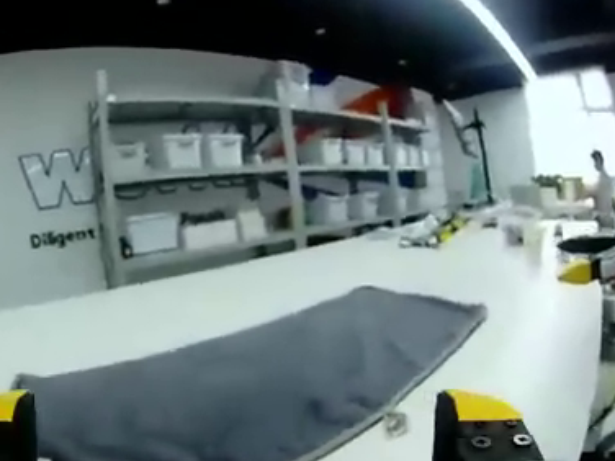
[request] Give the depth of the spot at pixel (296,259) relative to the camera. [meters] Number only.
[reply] 1.273
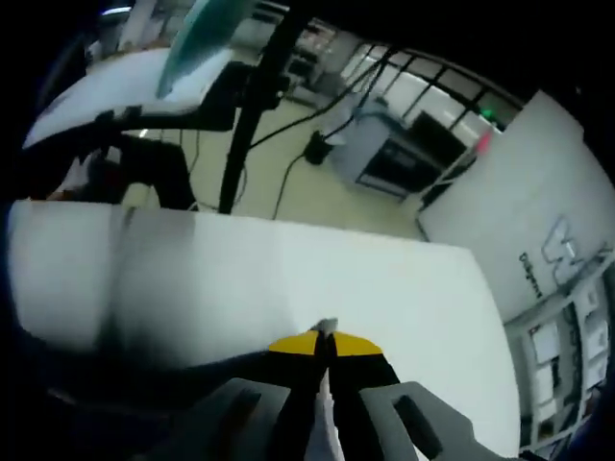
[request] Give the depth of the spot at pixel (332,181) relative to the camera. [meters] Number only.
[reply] 1.953
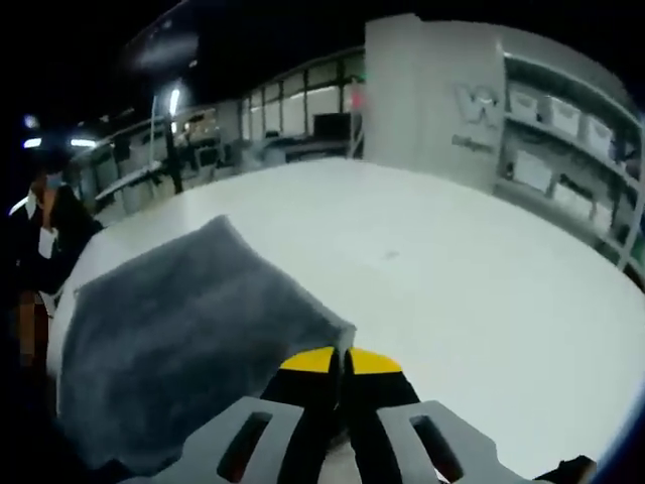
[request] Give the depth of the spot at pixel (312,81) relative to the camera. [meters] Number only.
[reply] 3.242
